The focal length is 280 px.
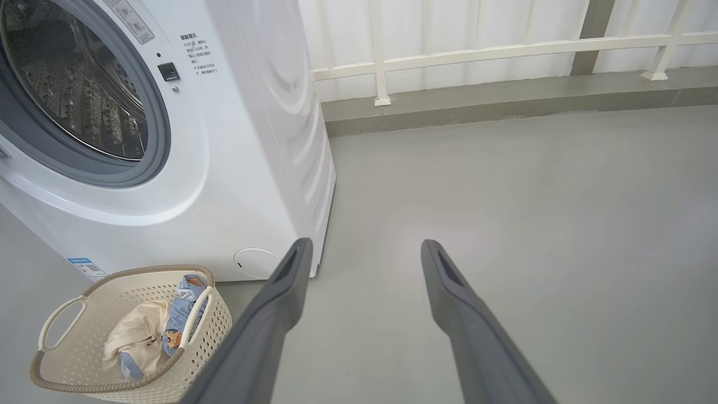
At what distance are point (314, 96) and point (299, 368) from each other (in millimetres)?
591

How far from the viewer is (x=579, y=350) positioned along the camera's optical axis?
1.392 feet

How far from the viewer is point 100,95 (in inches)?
24.76

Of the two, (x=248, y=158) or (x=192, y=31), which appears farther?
(x=248, y=158)

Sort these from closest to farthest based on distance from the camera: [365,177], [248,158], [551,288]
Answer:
[248,158] < [551,288] < [365,177]

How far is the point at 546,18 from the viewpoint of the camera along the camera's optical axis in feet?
3.070

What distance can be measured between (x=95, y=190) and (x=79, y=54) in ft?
1.195

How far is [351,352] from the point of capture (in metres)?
0.479

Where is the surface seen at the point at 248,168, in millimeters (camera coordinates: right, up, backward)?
(-164, 46, -410)

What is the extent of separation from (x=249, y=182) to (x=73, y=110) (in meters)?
0.499

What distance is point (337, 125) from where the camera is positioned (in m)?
1.095

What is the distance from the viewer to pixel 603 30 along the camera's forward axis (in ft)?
2.981

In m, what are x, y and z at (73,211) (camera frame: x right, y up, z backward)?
(-0.515, -0.024, -0.472)

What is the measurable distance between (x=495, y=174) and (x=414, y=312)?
1.609 feet

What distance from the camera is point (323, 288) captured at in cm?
58.8

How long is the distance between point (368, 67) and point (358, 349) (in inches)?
37.70

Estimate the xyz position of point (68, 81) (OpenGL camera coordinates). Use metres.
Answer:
(-0.632, 0.256, -0.560)

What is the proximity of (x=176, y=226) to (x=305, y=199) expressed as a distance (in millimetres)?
239

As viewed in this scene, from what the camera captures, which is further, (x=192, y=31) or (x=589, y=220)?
(x=589, y=220)

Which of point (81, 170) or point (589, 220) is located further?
point (589, 220)

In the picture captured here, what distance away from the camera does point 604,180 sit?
696mm

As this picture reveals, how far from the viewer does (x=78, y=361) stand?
43.0 cm

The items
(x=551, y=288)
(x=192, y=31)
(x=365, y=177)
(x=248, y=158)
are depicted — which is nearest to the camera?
(x=192, y=31)
